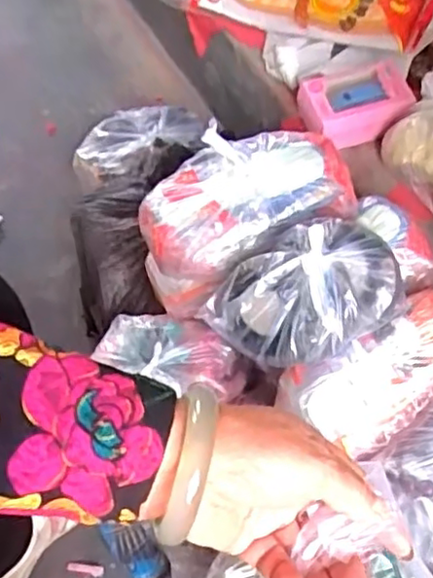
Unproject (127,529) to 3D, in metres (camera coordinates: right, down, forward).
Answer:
(-0.093, 0.254, 0.671)

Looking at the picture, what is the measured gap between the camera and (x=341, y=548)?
12.32 inches

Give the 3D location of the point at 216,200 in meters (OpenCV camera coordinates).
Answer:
(0.001, -0.077, 0.586)

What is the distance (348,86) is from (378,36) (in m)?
0.105

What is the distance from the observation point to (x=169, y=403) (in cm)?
28.6

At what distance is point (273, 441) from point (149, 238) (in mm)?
340

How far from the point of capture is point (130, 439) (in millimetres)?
273

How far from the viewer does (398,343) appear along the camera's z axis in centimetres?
55.7

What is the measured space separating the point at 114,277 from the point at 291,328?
251mm

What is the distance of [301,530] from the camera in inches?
12.77

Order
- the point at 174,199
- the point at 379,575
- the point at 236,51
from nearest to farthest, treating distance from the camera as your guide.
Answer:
the point at 379,575
the point at 174,199
the point at 236,51

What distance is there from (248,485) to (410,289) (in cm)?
38.1

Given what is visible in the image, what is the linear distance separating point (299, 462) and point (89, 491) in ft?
0.310

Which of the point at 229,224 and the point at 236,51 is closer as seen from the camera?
the point at 229,224

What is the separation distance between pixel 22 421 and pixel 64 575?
1.631 ft

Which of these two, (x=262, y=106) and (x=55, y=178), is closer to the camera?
(x=262, y=106)

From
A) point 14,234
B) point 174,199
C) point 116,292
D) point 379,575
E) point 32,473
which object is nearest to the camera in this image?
point 32,473

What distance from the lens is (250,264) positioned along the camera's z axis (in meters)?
0.565

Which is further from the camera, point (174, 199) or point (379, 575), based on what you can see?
point (174, 199)

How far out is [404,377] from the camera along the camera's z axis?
0.548m

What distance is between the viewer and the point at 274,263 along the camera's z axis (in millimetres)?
553

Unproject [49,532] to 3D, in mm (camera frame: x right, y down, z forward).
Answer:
(-178, 259, 681)

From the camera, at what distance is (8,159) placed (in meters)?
1.053
